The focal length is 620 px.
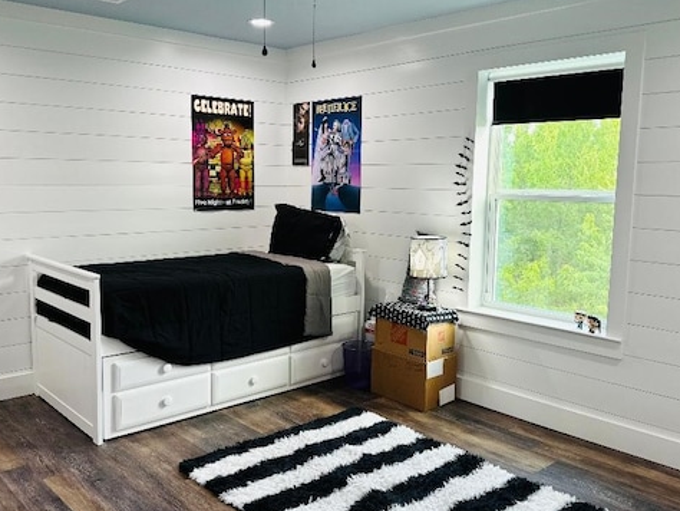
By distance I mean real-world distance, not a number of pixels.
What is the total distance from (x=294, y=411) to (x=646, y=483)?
6.19 feet

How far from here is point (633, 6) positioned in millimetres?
3107

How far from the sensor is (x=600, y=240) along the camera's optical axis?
3421mm

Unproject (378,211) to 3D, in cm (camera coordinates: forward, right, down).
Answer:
(445, 27, -31)

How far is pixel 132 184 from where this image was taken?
4.27 m

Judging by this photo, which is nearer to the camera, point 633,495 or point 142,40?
point 633,495

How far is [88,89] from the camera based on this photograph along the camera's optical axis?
401 centimetres

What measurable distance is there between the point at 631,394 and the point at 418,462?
1.17 metres

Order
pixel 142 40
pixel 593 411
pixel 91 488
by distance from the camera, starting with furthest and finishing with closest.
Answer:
pixel 142 40 → pixel 593 411 → pixel 91 488

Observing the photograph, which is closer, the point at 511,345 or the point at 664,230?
the point at 664,230

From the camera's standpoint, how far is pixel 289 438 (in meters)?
3.32

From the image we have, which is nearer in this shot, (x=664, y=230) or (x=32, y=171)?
(x=664, y=230)

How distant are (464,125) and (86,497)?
2.88 metres

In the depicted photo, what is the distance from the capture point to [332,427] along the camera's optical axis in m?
3.49

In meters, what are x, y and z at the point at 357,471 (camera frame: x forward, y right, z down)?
(2.97, 0.08, 1.02)

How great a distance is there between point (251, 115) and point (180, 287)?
6.21ft

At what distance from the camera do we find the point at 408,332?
3813 millimetres

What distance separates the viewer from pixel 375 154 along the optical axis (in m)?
4.43

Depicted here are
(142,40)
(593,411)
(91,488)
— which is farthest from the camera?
(142,40)

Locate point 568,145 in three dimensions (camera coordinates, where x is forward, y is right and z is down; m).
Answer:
(3.52, 1.28, -0.61)

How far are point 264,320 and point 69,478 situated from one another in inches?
55.0

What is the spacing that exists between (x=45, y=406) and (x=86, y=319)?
2.99 feet

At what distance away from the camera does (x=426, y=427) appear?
358 cm
